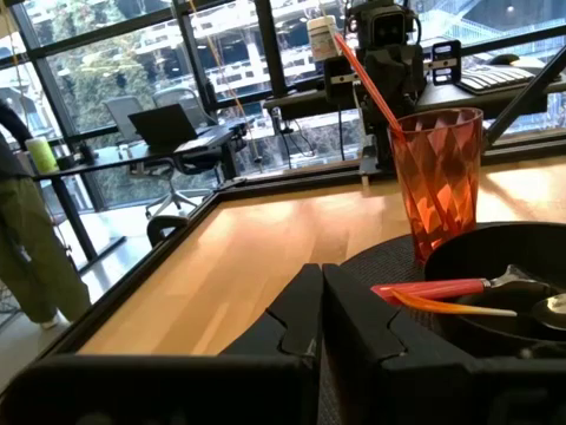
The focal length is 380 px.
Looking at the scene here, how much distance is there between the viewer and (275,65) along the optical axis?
1.14 metres

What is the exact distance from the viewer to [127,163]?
215.6cm

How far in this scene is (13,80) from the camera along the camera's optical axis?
348.9cm

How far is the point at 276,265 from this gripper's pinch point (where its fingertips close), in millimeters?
408

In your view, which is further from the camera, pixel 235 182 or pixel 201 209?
pixel 235 182

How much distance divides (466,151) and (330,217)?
0.940 ft

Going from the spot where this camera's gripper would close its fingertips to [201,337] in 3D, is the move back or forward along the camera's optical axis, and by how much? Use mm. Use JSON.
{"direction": "forward", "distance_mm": 294}

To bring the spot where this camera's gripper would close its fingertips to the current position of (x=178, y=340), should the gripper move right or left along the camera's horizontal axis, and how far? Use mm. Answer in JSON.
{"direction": "left", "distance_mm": 122}

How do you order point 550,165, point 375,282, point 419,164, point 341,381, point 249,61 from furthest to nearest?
point 249,61
point 550,165
point 375,282
point 419,164
point 341,381

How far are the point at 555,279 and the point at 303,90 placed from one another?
944 millimetres

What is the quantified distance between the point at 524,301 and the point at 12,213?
82.33 inches

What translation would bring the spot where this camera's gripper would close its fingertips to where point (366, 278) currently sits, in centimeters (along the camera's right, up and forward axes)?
(8.2, -5.3, 31.7)

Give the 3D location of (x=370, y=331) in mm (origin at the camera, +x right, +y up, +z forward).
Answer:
(15, -21, 67)

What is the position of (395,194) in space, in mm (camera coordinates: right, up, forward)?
(194, 31, 655)

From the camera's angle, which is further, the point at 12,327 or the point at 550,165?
the point at 12,327

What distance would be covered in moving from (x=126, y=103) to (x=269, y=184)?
285.5 cm

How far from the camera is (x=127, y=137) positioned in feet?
10.17

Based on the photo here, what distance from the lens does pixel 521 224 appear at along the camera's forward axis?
1.178 feet

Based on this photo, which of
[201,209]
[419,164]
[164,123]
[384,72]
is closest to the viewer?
[419,164]

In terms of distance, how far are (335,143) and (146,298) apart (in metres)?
2.96

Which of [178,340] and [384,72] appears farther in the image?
[384,72]

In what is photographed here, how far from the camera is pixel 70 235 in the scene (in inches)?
123.26

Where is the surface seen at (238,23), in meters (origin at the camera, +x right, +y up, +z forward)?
(-0.364, 1.561, 3.150)

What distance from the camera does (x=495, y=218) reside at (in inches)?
19.44

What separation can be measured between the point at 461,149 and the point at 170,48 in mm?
3437

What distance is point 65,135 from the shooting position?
3646mm

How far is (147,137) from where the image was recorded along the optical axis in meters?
2.31
